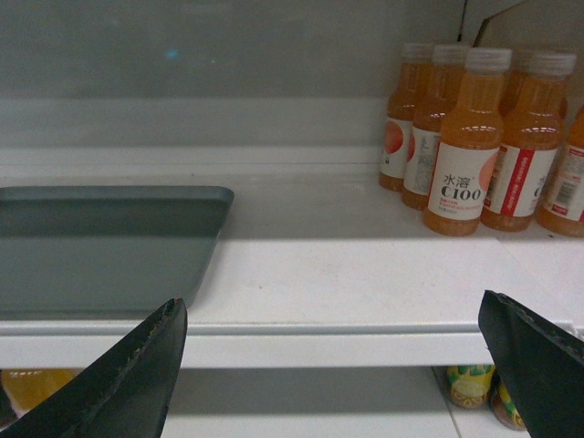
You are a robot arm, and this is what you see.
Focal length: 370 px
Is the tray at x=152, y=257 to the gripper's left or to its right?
Easy: left.
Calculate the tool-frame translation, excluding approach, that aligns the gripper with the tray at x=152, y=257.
It's 165 mm to the left and 150 mm down.
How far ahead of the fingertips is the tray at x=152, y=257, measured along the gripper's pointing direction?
It's 231 mm.
